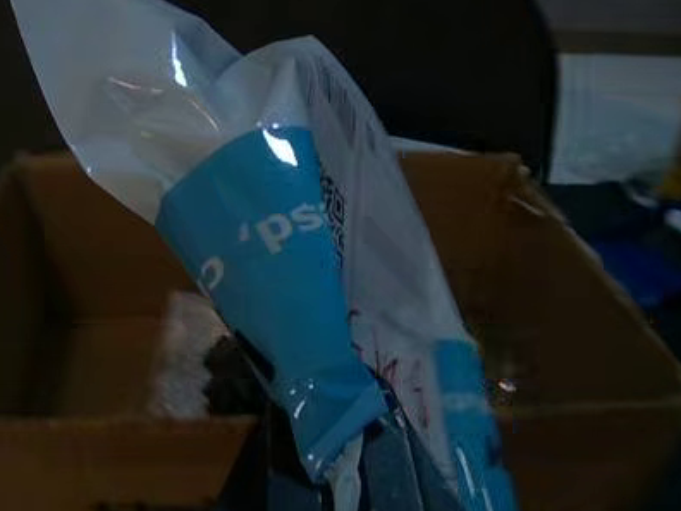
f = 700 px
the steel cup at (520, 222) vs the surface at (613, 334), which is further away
I don't see the steel cup anywhere in the frame.
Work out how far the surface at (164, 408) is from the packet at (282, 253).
about 483 mm
